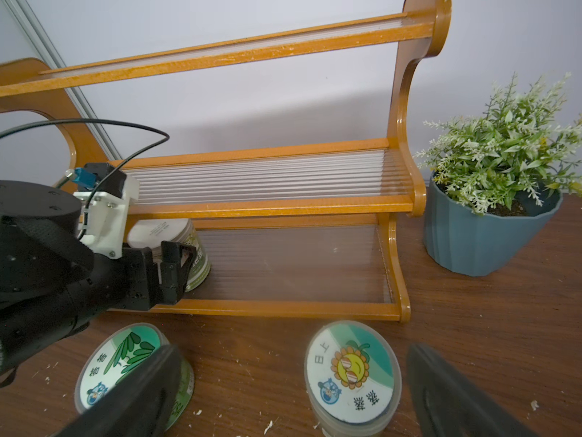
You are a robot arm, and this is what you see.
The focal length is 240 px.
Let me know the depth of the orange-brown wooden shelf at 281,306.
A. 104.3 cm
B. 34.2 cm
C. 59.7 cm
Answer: B.
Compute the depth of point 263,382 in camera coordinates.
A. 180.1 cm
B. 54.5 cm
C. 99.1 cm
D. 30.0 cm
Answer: D.
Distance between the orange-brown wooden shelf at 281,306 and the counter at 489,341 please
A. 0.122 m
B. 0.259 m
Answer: B.
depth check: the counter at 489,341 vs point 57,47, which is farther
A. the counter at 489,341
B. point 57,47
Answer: B.
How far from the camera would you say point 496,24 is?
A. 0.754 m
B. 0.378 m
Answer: B.
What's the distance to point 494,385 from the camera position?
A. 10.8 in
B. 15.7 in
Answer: A.
